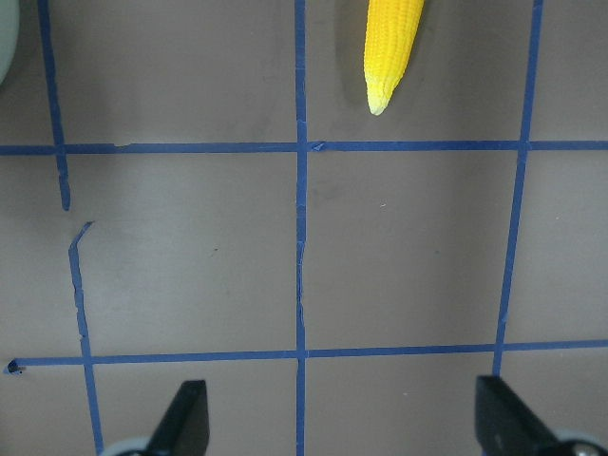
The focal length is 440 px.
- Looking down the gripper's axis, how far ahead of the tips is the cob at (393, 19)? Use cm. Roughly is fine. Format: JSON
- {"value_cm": 26}
